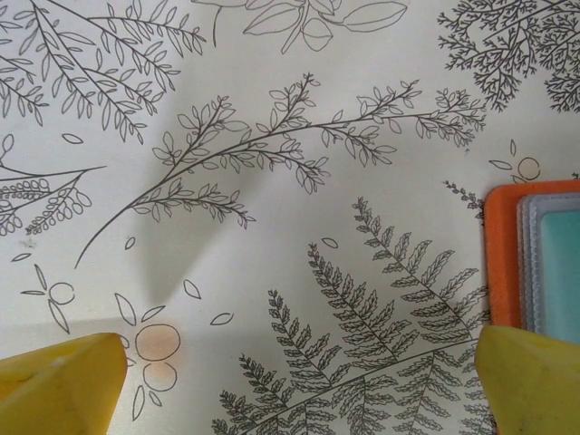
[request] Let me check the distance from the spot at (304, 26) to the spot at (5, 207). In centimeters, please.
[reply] Close to 10.1 cm.
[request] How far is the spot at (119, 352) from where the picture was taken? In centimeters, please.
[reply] It's 9.2 cm away.
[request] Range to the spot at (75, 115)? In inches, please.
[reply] Close to 3.9 in.
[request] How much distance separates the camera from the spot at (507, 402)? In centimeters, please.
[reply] Maybe 8.1 cm.
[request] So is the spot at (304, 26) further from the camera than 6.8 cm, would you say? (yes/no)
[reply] yes
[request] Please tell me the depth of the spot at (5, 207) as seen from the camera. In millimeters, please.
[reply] It's roughly 99 mm from the lens.
